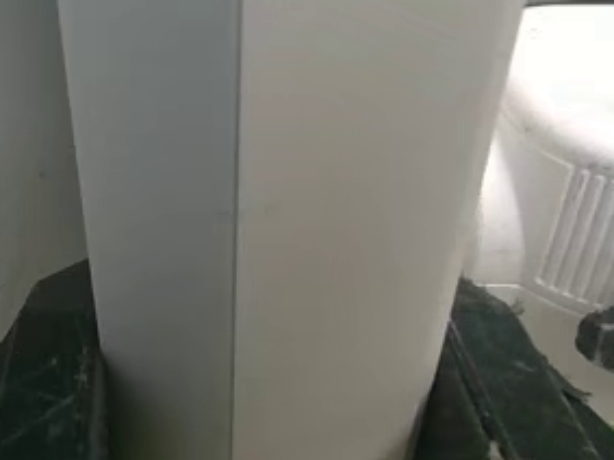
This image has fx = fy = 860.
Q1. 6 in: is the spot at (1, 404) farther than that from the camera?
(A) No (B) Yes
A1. A

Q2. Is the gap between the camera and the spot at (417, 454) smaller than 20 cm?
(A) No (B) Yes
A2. B

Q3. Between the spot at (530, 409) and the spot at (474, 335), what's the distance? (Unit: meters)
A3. 0.009 m

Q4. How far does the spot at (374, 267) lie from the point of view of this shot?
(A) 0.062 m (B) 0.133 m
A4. A

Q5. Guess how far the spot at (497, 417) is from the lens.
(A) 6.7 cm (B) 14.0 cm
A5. A

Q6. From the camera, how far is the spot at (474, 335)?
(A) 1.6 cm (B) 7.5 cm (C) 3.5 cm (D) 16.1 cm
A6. B

